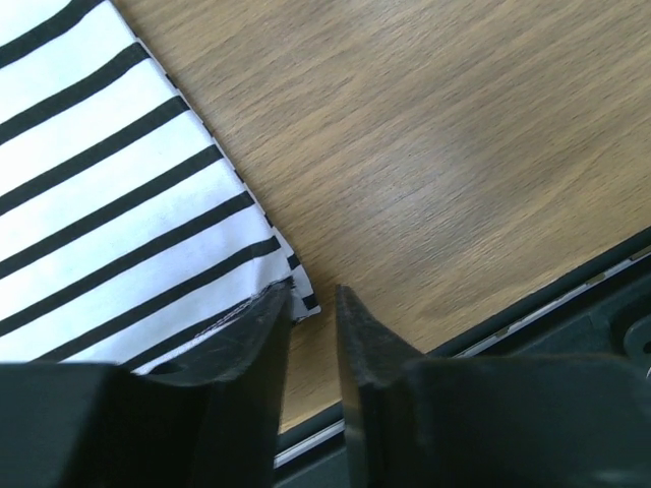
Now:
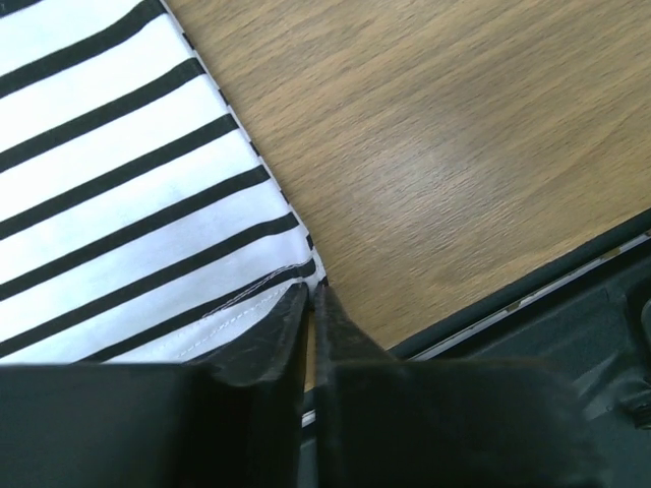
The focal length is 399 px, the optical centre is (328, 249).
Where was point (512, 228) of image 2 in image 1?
[493, 263]
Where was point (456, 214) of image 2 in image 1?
[438, 252]
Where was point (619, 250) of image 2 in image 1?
[604, 275]
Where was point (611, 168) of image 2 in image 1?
[588, 203]
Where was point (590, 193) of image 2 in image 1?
[568, 227]
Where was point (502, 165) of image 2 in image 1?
[481, 204]
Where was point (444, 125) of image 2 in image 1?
[422, 171]
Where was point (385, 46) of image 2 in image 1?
[363, 101]
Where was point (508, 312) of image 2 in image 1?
[497, 338]
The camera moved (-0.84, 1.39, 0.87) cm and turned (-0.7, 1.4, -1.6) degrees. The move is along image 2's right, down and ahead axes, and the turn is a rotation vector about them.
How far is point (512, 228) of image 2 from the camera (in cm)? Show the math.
Same point in image 1: (493, 263)
Lens distortion: small
With the camera's turn undone = (493, 263) rotated by (0.7, -1.4, 1.6) degrees = (481, 262)
Parallax in y = 262 - 228 = 34 px
Pixels from centre = 262 - 249 = 13 px
Depth = (focal length · move down - pixels from centre · move ahead) / parallax = (399 · 1.39 - 13 · 0.87) / 34 = (554.61 - 11.31) / 34 = 543.3 / 34 = 16.0 cm
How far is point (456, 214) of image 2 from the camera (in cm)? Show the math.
Same point in image 1: (438, 252)
Lens distortion: small
With the camera's turn undone = (438, 252) rotated by (0.7, -1.4, 1.6) degrees = (428, 250)
Parallax in y = 250 - 214 = 36 px
Pixels from centre = 250 - 249 = 1 px
Depth = (focal length · move down - pixels from centre · move ahead) / parallax = (399 · 1.39 - 1 · 0.87) / 36 = (554.61 - 0.87) / 36 = 553.74 / 36 = 15.4 cm
